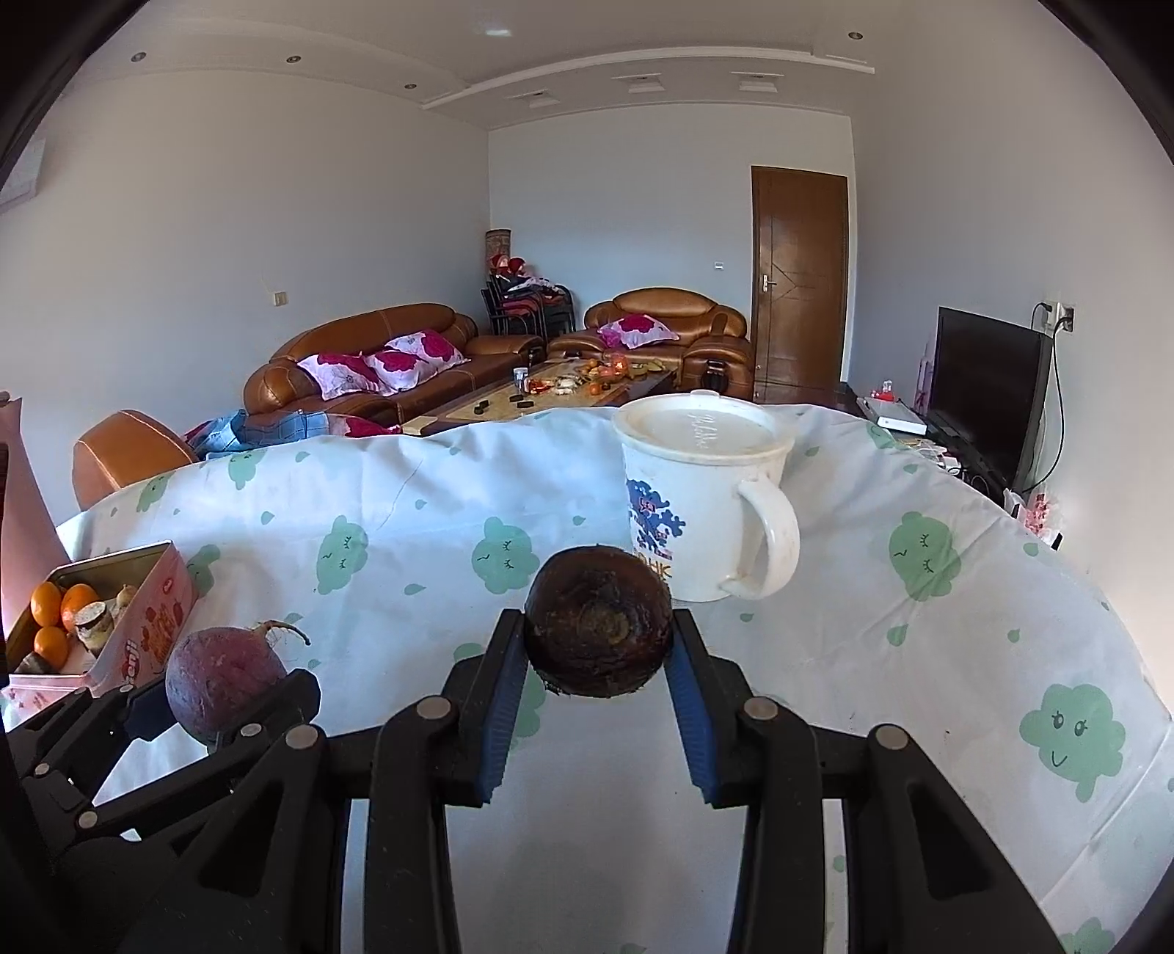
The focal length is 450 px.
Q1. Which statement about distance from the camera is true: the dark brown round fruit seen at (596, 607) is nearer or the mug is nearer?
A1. the dark brown round fruit is nearer

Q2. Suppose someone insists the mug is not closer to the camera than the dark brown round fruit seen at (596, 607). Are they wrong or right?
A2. right

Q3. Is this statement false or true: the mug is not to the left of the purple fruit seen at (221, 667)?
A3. true

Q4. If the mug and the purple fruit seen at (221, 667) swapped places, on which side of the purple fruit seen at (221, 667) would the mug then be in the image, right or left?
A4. left

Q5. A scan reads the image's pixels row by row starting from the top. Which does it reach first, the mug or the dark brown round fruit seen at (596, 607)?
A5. the mug

